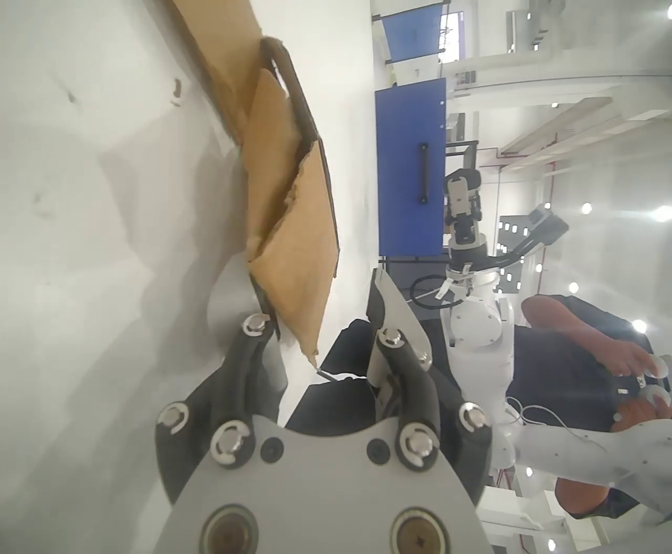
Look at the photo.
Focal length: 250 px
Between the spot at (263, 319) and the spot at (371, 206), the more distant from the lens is the spot at (371, 206).
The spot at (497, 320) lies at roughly 38.5cm from the camera.
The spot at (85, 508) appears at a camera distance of 6.7cm.
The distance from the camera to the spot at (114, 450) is 7.7cm.
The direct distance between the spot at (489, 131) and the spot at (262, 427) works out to 799.6cm.
